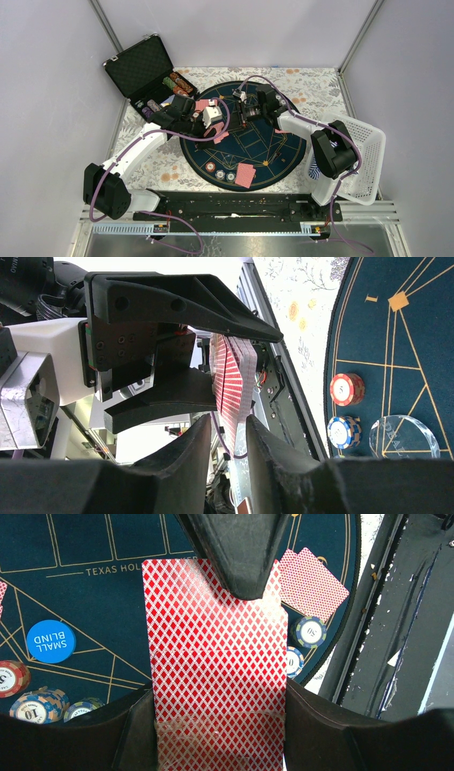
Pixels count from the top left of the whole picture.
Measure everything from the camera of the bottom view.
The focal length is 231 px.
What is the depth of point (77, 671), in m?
0.271
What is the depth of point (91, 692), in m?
0.274
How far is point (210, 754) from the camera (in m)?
0.110
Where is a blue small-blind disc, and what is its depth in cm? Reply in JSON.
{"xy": [50, 641], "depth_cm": 26.1}
